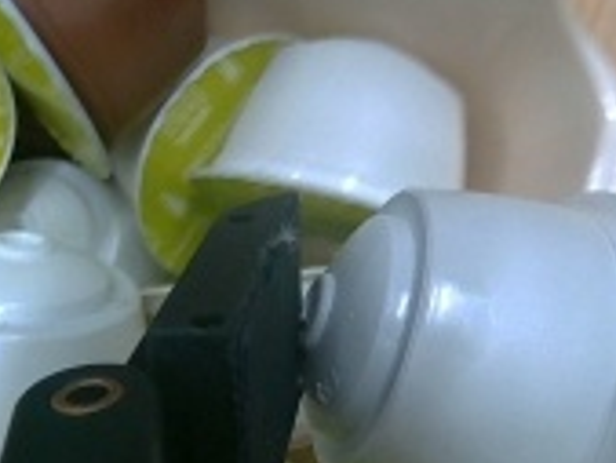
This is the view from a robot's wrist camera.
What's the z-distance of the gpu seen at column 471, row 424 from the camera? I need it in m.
not found
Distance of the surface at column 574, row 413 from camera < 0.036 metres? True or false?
false
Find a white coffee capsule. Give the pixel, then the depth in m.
column 501, row 362, 0.082 metres
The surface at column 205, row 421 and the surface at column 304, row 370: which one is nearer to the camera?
surface at column 205, row 421
